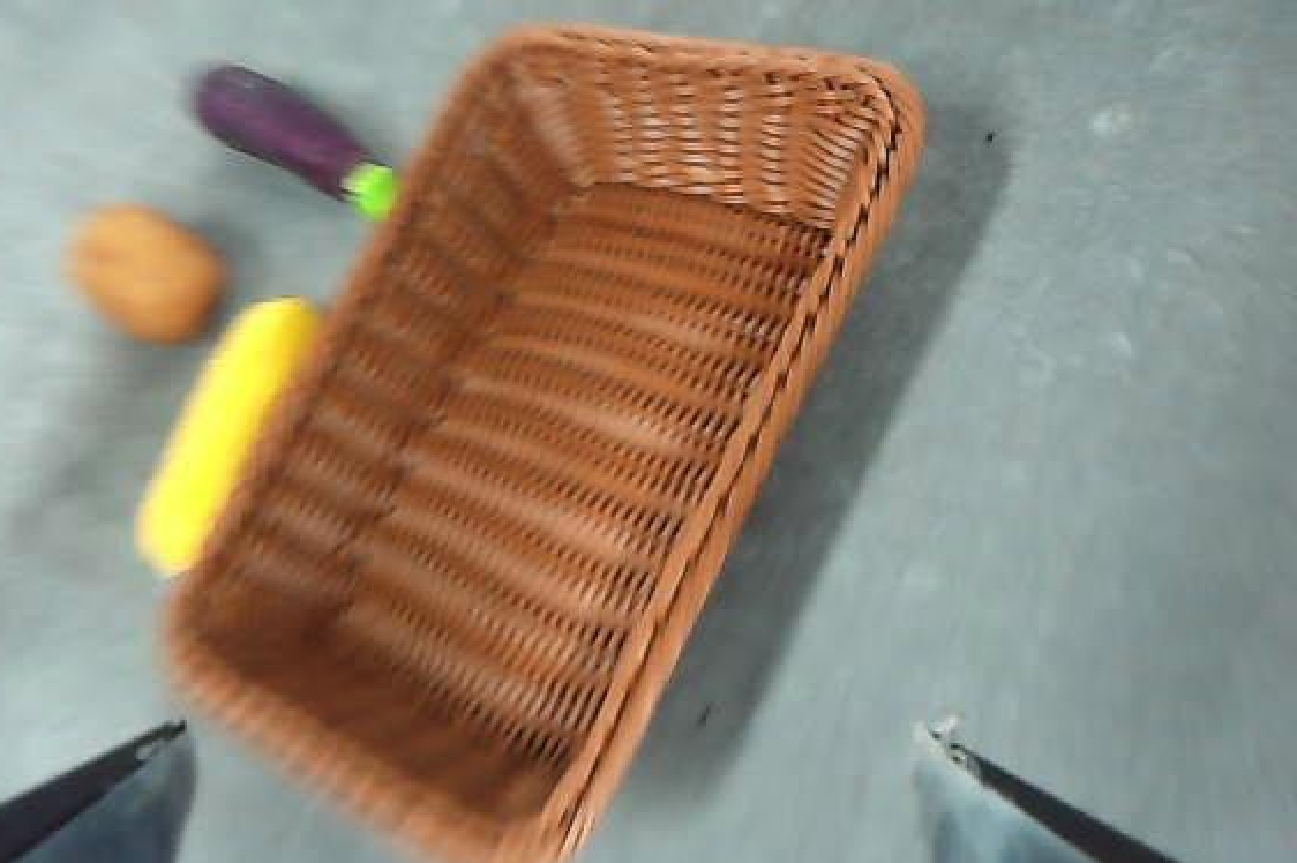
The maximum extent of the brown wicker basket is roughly 29.0 cm.
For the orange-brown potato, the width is 7.3 cm.
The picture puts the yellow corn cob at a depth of 43.8 cm.
